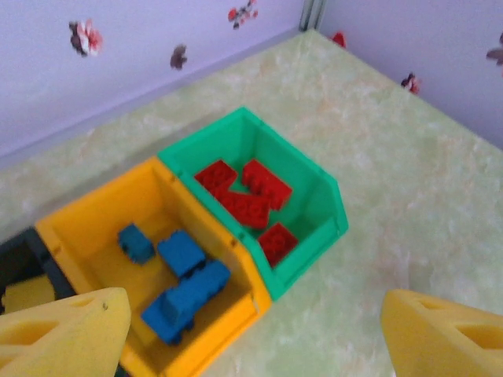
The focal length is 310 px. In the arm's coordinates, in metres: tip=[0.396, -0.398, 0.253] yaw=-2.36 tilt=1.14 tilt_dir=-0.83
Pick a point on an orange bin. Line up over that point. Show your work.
Orange bin: pixel (71, 224)
Where the gripper would land: (229, 367)
Offset right in the image ≈ -0.150 m
Offset up in the image ≈ 0.100 m
Image right, in the arm's axes = (cos(yaw), sin(yaw)) = (cos(-2.36), sin(-2.36)) = (-0.710, -0.704)
Image up, in the arm's axes = (-sin(yaw), cos(yaw)) = (0.704, -0.710)
Move = offset right × image right + offset up × image up = -0.150 × (-0.710, -0.704) + 0.100 × (0.704, -0.710) = (0.177, 0.035) m
New position = tip + move = (0.396, -0.398) + (0.177, 0.035) = (0.573, -0.363) m
Distance to move = √(0.177² + 0.035²) = 0.180 m
Lined up already (within 0.02 m)? 0.180 ≥ 0.02, so no
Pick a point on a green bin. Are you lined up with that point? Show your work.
Green bin: pixel (319, 184)
Where the gripper would land: (229, 367)
Offset right in the image ≈ 0.083 m
Offset up in the image ≈ 0.164 m
Image right, in the arm's axes = (cos(yaw), sin(yaw)) = (cos(-2.36), sin(-2.36)) = (-0.710, -0.704)
Image up, in the arm's axes = (-sin(yaw), cos(yaw)) = (0.704, -0.710)
Move = offset right × image right + offset up × image up = 0.083 × (-0.710, -0.704) + 0.164 × (0.704, -0.710) = (0.057, -0.175) m
New position = tip + move = (0.396, -0.398) + (0.057, -0.175) = (0.453, -0.573) m
Distance to move = √(0.057² + (-0.175)²) = 0.184 m
Lined up (within 0.02 m)? 0.184 ≥ 0.02, so no
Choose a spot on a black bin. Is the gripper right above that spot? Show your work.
Black bin: pixel (14, 263)
Where the gripper would land: (229, 367)
Offset right in the image ≈ -0.188 m
Offset up in the image ≈ 0.065 m
Image right, in the arm's axes = (cos(yaw), sin(yaw)) = (cos(-2.36), sin(-2.36)) = (-0.710, -0.704)
Image up, in the arm's axes = (-sin(yaw), cos(yaw)) = (0.704, -0.710)
Move = offset right × image right + offset up × image up = -0.188 × (-0.710, -0.704) + 0.065 × (0.704, -0.710) = (0.179, 0.086) m
New position = tip + move = (0.396, -0.398) + (0.179, 0.086) = (0.575, -0.312) m
Distance to move = √(0.179² + 0.086²) = 0.199 m
Lined up (within 0.02 m)? 0.199 ≥ 0.02, so no
